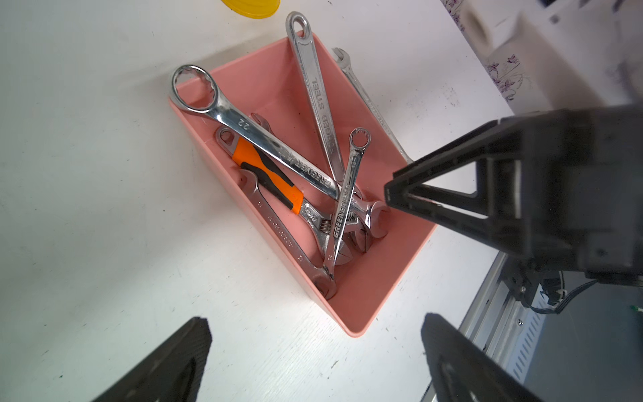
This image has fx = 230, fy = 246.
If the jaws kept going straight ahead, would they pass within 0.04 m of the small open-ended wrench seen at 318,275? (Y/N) N
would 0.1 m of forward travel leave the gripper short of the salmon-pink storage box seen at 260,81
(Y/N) Y
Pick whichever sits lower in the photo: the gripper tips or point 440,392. point 440,392
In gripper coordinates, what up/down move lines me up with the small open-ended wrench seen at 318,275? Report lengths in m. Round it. down by 0.10 m
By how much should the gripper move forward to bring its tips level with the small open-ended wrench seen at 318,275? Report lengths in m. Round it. approx. 0.13 m
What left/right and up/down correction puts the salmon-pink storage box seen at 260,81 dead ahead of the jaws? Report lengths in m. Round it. left by 0.06 m; up by 0.08 m
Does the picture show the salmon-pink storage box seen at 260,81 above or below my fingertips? above
